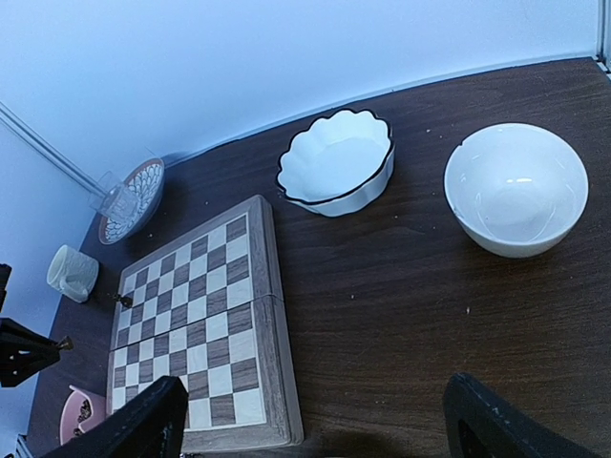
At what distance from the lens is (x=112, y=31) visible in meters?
0.405

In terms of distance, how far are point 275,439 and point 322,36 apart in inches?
18.79

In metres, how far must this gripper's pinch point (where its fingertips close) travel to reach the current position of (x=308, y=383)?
0.197

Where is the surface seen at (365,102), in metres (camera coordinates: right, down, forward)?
(0.079, -0.179, 0.440)

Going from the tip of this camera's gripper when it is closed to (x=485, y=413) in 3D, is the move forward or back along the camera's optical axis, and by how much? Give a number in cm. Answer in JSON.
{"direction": "back", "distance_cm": 2.3}

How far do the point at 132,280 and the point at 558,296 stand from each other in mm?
534

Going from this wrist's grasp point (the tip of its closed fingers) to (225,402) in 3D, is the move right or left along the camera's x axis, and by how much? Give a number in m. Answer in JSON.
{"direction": "left", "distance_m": 0.081}

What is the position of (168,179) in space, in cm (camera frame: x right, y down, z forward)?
(-28.6, -9.5, 60.8)

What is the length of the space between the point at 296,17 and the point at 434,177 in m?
0.285

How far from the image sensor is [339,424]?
0.774ft

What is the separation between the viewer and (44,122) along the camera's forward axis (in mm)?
600

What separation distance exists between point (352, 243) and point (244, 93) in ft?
1.099

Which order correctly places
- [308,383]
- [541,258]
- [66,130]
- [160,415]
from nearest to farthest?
1. [160,415]
2. [541,258]
3. [308,383]
4. [66,130]

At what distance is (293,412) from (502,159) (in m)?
0.283

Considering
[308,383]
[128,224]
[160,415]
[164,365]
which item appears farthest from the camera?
[128,224]

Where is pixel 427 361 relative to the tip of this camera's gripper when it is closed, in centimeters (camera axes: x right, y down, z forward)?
(9.2, 5.3, 14.1)

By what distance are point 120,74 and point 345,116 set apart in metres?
0.435

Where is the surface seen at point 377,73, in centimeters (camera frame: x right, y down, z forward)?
(10.0, -22.7, 43.8)

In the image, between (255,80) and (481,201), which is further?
(255,80)

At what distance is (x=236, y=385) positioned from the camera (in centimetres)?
27.2

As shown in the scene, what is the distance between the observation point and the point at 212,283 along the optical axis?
0.355 m

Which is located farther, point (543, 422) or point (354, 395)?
point (354, 395)

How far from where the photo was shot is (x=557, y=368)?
17.7 centimetres

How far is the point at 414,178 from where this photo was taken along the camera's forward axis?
332mm

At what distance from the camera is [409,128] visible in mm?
374

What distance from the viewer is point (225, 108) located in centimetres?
53.5

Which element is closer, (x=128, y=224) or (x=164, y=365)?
(x=164, y=365)
